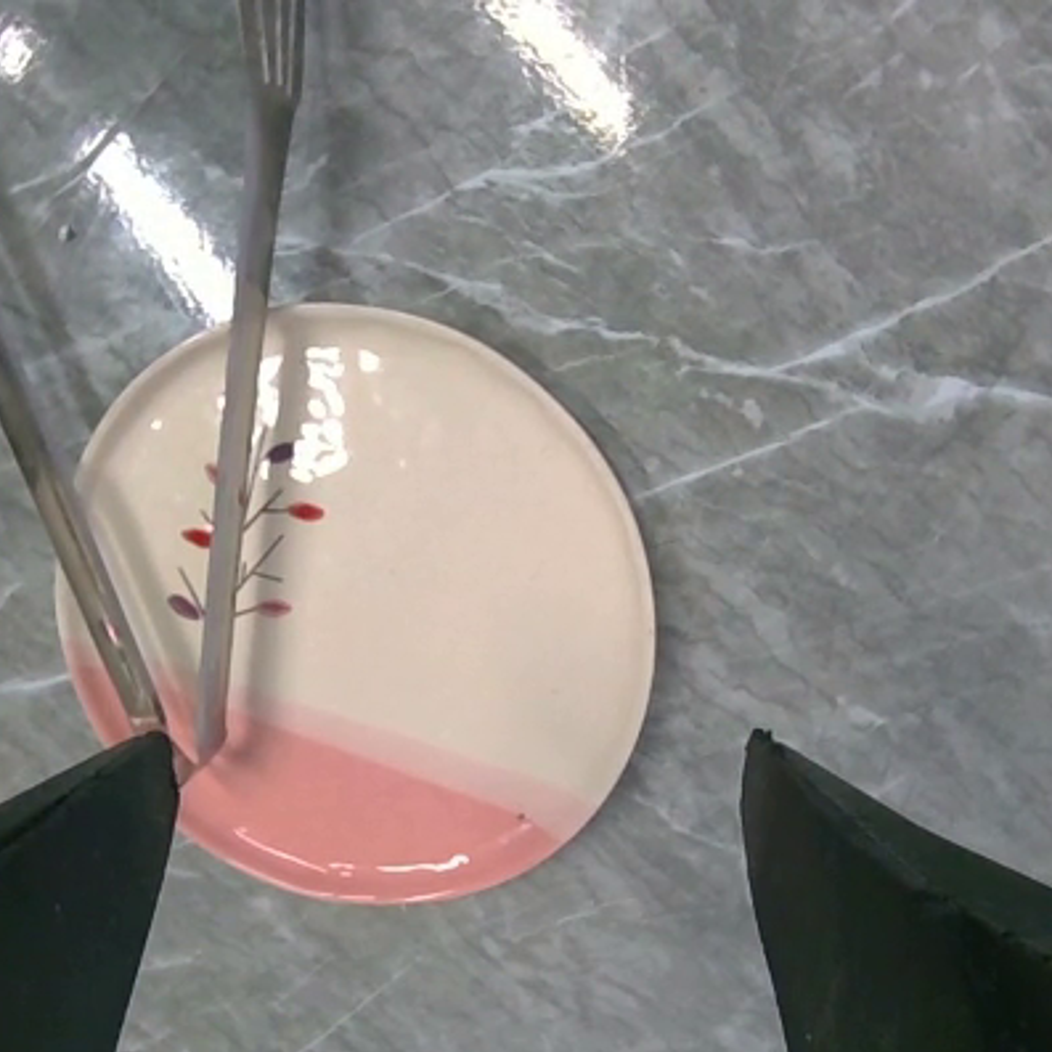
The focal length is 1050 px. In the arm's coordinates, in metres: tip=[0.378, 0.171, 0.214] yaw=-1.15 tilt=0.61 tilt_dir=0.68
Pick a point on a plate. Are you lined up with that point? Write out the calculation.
Plate: pixel (449, 634)
Going straight down, the gripper lands at: (586, 518)
Offset right in the picture ≈ -0.046 m
Offset up in the picture ≈ -0.041 m
Picture right, in the arm's axes = (cos(yaw), sin(yaw)) = (cos(-1.15), sin(-1.15)) = (0.408, -0.913)
Picture up, in the arm's axes = (-sin(yaw), cos(yaw)) = (0.913, 0.408)
Move = offset right × picture right + offset up × picture up = -0.046 × (0.408, -0.913) + (-0.041) × (0.913, 0.408) = (-0.056, 0.025) m
New position = tip + move = (0.378, 0.171) + (-0.056, 0.025) = (0.322, 0.196) m
Distance to move = √((-0.056)² + 0.025²) = 0.061 m
Lined up (within 0.02 m)? 0.061 ≥ 0.02, so no
